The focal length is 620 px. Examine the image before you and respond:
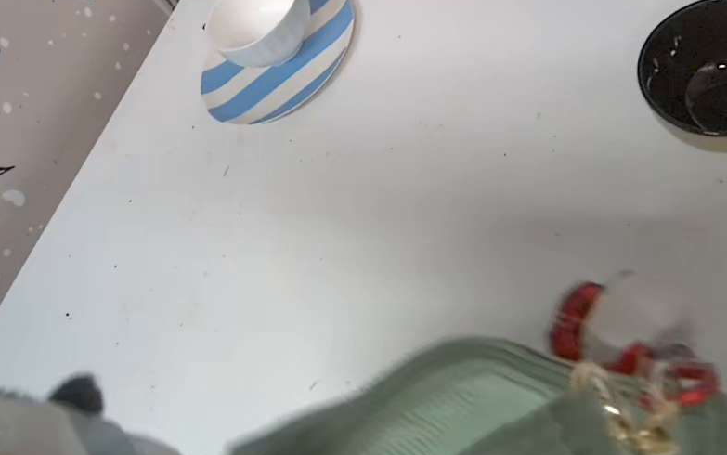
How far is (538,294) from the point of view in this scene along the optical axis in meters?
0.456

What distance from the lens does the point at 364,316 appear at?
51.4cm

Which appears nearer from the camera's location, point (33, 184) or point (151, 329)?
point (151, 329)

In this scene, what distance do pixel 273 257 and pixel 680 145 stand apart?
35.2 cm

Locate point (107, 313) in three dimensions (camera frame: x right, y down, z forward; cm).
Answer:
(-25.3, 7.5, 64.9)

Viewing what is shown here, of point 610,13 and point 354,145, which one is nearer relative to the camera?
point 610,13

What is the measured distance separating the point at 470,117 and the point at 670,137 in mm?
167

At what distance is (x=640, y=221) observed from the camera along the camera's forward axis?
0.445m

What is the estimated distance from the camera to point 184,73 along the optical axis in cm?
77.9

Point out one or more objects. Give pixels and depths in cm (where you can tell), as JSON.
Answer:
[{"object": "blue-striped plate", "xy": [314, 61], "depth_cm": 66.8}, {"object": "white bowl", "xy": [261, 15]}]

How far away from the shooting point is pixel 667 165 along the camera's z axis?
0.452 metres

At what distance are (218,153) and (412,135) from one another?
0.230 m

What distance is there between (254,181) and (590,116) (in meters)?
0.328

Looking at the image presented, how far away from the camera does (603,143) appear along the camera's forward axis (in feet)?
1.583

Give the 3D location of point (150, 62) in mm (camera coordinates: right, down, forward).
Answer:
(-282, -209, 827)

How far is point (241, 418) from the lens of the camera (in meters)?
0.526

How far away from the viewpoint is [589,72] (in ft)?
1.691

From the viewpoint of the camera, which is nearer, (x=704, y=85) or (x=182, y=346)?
(x=704, y=85)
